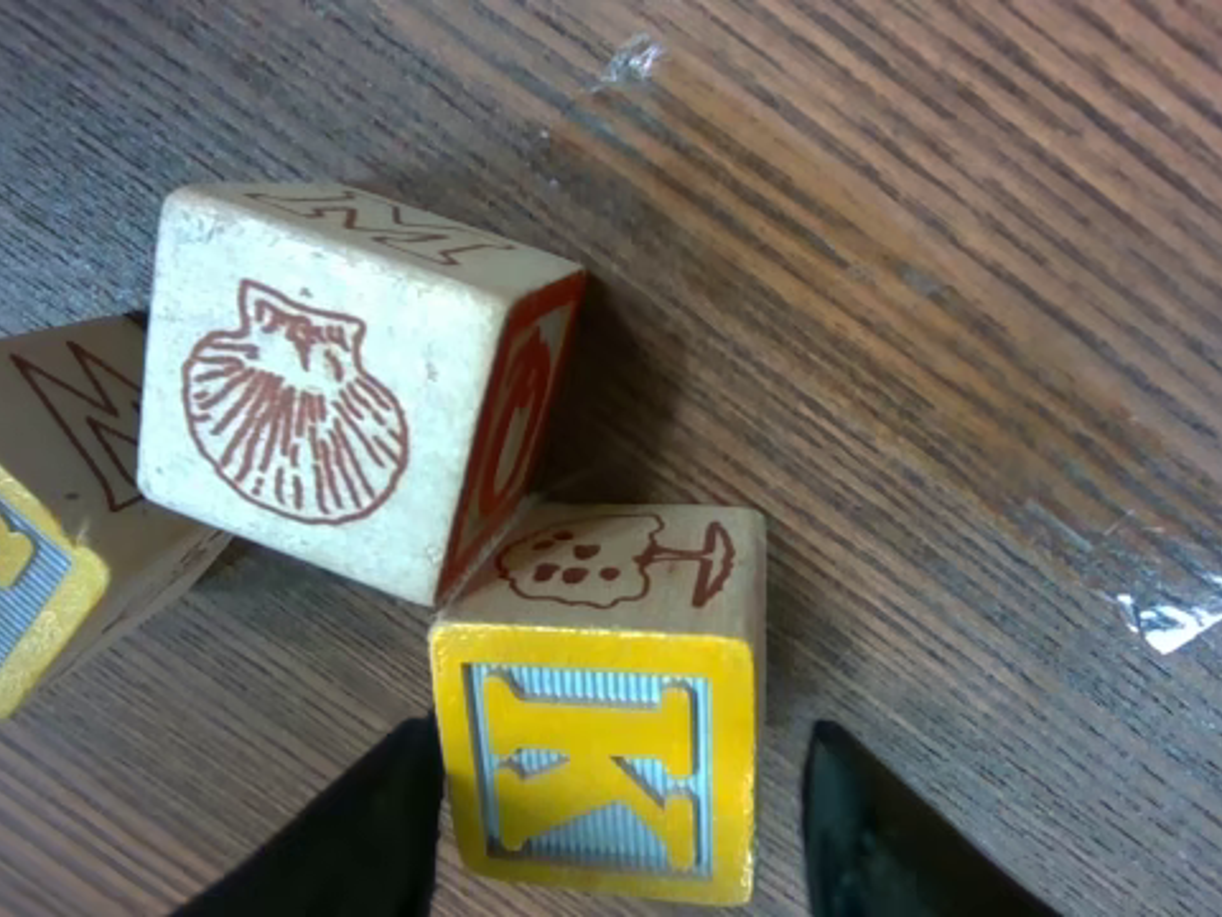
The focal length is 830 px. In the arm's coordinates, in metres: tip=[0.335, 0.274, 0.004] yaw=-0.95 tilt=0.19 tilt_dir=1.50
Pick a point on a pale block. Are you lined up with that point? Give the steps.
Pale block: pixel (599, 663)
Where the gripper would land: (622, 758)
Offset right in the picture: about 0.000 m
Offset up in the picture: about 0.023 m
Picture right, in the arm's axes = (cos(yaw), sin(yaw)) = (cos(-0.95), sin(-0.95)) = (0.582, -0.813)
Picture up, in the arm's axes = (-sin(yaw), cos(yaw)) = (0.813, 0.582)
Move = offset right * picture right + offset up * picture up = 0.000 * (0.582, -0.813) + 0.023 * (0.813, 0.582) = (0.019, 0.013) m
Goal = tip + move = (0.335, 0.274) + (0.019, 0.013) = (0.354, 0.287) m
Length of the move = sqrt(0.019^2 + 0.013^2) = 0.023 m
Lined up (within 0.02 m)? 0.023 >= 0.02, so no
